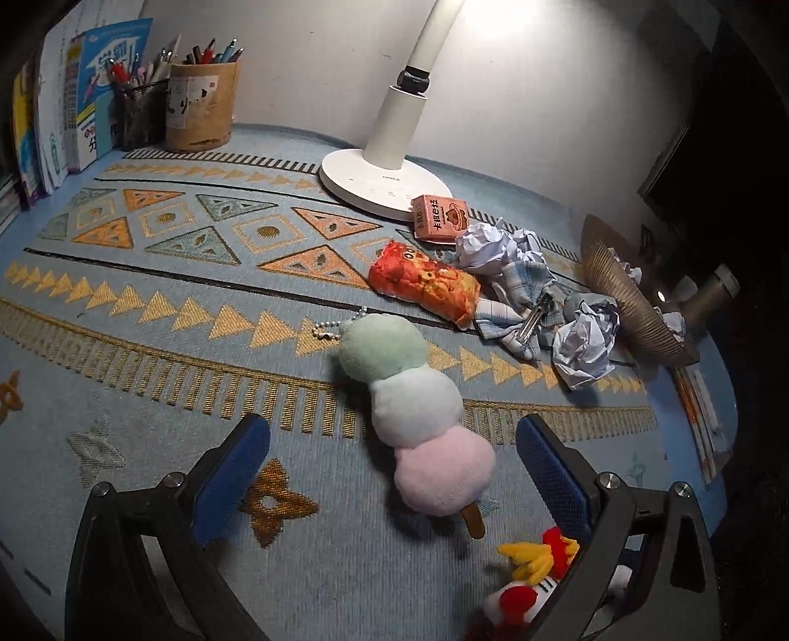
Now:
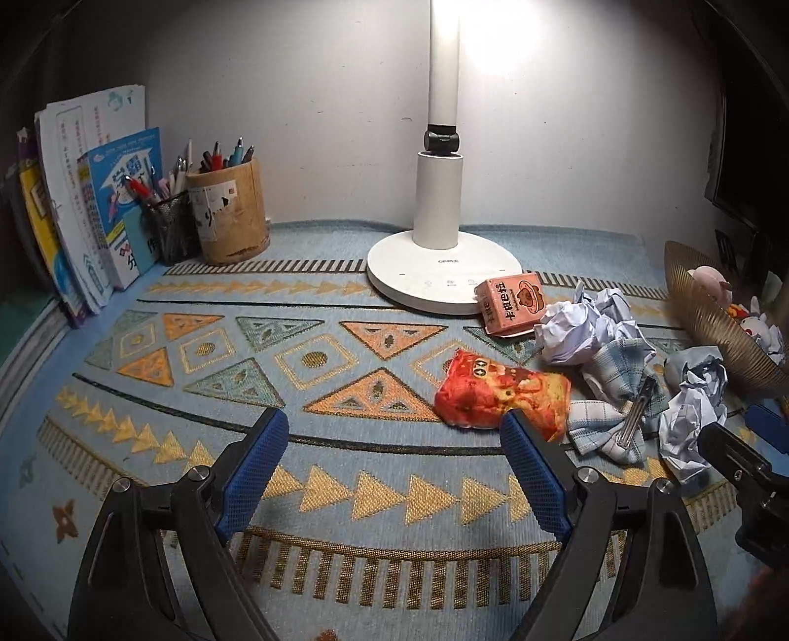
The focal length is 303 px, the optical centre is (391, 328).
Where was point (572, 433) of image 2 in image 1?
[478, 321]
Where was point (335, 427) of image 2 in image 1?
[284, 283]
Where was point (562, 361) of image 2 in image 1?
[475, 267]
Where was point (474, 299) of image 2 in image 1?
[409, 209]
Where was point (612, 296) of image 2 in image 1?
[526, 235]
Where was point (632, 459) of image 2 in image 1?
[528, 356]
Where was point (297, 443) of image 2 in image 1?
[250, 292]
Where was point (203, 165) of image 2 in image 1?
[189, 58]
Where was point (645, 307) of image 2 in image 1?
[557, 261]
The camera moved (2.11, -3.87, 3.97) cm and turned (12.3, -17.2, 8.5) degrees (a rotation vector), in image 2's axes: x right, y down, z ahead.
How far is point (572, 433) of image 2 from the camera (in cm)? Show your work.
Same point in image 1: (478, 321)
Lens distortion: too large to triangulate
Depth by eye ≈ 15.3 cm
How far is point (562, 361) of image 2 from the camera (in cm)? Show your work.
Same point in image 1: (475, 267)
Lens distortion: too large to triangulate
Depth by eye ≈ 18.2 cm
